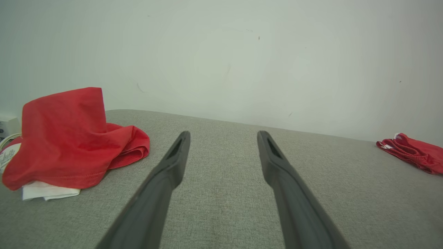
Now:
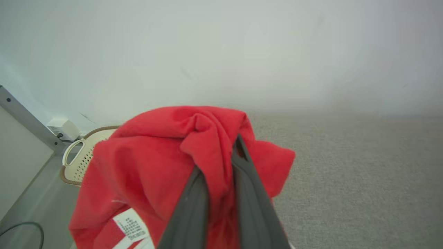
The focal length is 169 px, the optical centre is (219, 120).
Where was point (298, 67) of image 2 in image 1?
[218, 87]
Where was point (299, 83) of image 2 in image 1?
[220, 98]
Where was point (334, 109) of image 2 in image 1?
[244, 119]
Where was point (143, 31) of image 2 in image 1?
[122, 51]
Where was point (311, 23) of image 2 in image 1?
[223, 62]
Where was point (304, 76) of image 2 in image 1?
[222, 94]
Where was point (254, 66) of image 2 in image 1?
[191, 83]
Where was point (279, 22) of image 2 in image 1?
[205, 59]
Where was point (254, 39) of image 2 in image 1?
[191, 66]
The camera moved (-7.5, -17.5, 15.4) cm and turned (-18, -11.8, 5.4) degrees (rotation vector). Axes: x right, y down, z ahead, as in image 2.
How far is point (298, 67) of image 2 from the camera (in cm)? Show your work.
Match in image 1: (218, 87)
Lens distortion: small
Without the rotation = (218, 87) rotated by (18, 11.8, -5.4) degrees = (249, 23)
Disparity in x = 249 − 298 = -49 px
Pixels from centre = 249 − 219 = 30 px
Depth = (focal length × move right − pixels from centre × move ahead) / disparity = (169 × (-7.5) − 30 × 15.4) / (-49) = (-1267.5 − 462) / (-49) = -1729.5 / (-49) = 35.3 cm
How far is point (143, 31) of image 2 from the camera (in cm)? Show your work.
Match in image 1: (122, 51)
Lens distortion: small
Without the rotation = (122, 51) rotated by (18, 11.8, -5.4) degrees = (142, -1)
Disparity in y = -1 − 31 = -32 px
Pixels from centre = -1 − 120 = -121 px
Depth = (focal length × move down − pixels from centre × move ahead) / disparity = (169 × (-17.5) − (-121) × 15.4) / (-32) = (-2957.5 − (-1863.4)) / (-32) = -1094.1 / (-32) = 34.2 cm
